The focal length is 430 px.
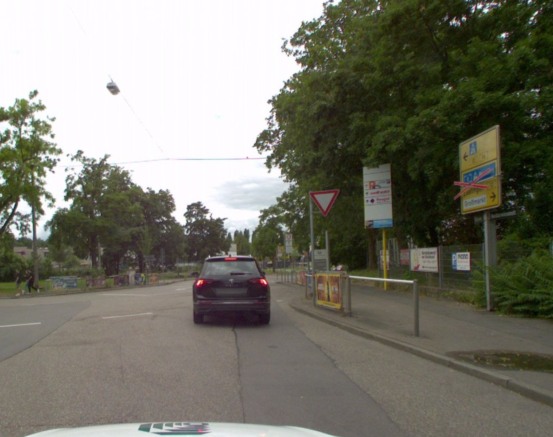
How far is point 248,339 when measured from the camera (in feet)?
25.6

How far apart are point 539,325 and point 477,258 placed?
10.6 ft

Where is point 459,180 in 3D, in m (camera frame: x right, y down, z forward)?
(4.30, -0.87, 12.39)

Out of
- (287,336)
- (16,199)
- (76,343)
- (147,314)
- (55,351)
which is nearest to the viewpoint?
(55,351)

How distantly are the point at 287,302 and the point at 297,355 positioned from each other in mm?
8303

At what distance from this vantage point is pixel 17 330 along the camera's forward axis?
878 cm

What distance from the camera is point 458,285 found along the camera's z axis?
1461 centimetres

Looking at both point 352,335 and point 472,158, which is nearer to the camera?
point 352,335

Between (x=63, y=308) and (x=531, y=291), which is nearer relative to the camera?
(x=531, y=291)

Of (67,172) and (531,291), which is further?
(67,172)

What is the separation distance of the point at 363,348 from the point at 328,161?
13950 mm

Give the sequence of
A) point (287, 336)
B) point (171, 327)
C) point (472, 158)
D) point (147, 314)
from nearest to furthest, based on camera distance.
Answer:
point (287, 336), point (171, 327), point (147, 314), point (472, 158)

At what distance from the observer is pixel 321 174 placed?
2515cm

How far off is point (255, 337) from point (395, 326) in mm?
2854

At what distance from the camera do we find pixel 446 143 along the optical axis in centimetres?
1515

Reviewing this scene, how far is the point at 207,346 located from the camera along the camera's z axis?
278 inches

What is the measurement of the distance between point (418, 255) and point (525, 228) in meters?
6.34

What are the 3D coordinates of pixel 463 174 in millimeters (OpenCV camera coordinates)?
(4400, -998, 12443)

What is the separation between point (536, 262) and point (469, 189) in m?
2.60

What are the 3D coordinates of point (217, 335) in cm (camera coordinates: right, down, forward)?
(-117, 225, 822)

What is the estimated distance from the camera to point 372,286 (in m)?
20.9

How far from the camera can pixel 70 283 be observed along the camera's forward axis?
27225mm

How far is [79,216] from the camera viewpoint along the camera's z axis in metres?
32.6
